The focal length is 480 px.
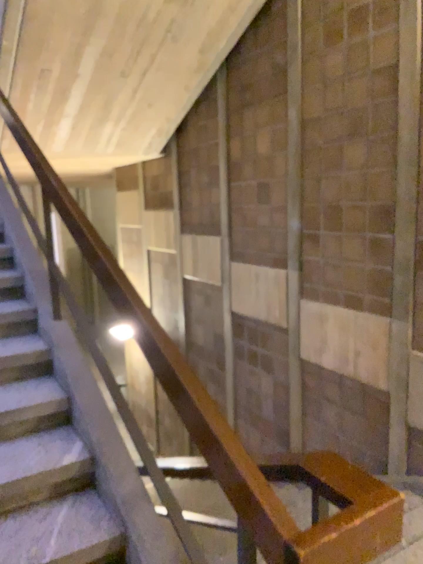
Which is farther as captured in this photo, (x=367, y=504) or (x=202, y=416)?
(x=202, y=416)

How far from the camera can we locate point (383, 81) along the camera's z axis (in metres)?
3.52

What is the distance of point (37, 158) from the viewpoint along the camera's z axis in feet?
8.20

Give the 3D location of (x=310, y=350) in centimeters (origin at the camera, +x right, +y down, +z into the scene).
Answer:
(95, 71, 455)

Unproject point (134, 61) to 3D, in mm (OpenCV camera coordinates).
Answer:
(-751, -2111, 4703)

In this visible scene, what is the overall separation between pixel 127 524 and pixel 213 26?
14.2 ft

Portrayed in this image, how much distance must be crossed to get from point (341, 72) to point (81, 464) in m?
3.46

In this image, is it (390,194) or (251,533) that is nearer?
(251,533)

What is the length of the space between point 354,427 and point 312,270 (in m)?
1.43

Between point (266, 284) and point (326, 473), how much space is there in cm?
385

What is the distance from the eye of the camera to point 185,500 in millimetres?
2832

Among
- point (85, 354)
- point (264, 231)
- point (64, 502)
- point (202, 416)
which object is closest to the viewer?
point (202, 416)

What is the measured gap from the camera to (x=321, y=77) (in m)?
4.05

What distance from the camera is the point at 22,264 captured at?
3.03 m

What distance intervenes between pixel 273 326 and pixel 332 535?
403cm

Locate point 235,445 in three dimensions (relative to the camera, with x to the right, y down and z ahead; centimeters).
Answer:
(6, 40, 112)

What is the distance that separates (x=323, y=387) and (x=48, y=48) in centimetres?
397

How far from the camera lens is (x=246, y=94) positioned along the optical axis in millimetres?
4992

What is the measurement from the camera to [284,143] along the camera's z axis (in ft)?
14.8

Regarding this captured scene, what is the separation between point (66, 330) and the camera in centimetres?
247

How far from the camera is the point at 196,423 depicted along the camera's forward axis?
4.09 feet

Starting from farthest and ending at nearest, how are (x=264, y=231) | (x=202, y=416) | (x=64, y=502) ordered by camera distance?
(x=264, y=231)
(x=64, y=502)
(x=202, y=416)

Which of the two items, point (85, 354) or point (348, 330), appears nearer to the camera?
point (85, 354)
